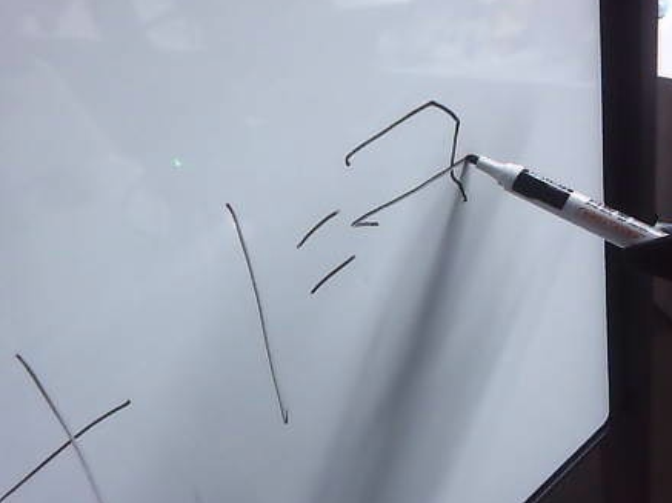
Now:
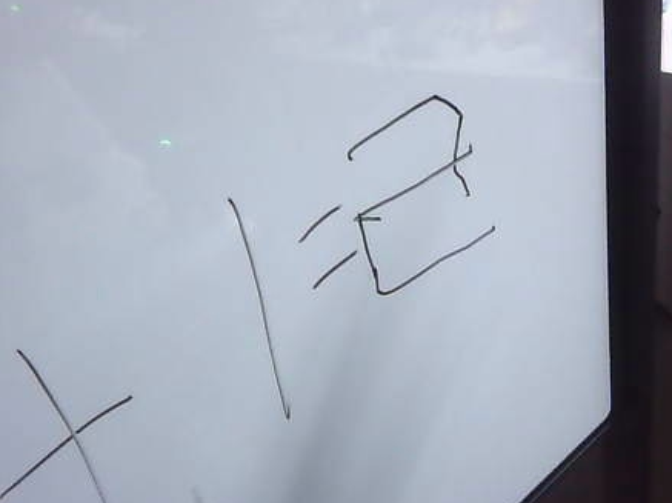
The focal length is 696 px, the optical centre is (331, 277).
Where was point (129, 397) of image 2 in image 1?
[128, 402]
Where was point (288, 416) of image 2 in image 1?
[286, 421]
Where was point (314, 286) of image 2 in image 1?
[312, 291]
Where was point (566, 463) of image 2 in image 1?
[565, 467]
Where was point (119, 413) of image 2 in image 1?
[117, 417]
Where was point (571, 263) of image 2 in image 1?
[569, 268]
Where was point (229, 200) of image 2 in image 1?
[228, 206]
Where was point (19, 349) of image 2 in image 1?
[18, 354]
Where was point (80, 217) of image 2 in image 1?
[79, 222]
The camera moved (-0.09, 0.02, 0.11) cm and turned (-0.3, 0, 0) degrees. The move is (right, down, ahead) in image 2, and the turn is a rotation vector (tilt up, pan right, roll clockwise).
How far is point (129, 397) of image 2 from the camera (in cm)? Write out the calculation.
Match in image 1: (128, 402)
Lens distortion: small
With the camera's turn undone = (128, 402) rotated by (0.3, 0, 0) degrees = (128, 398)
Disparity in x = 128 - 129 = -1 px, too small to triangulate
Depth: about 29.7 cm
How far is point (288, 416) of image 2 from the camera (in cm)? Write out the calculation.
Match in image 1: (286, 421)
Lens distortion: small
With the camera's turn undone = (286, 421) rotated by (0.3, 0, 0) degrees = (286, 417)
Disparity in x = 286 - 288 = -2 px, too small to triangulate
Depth: about 36.0 cm
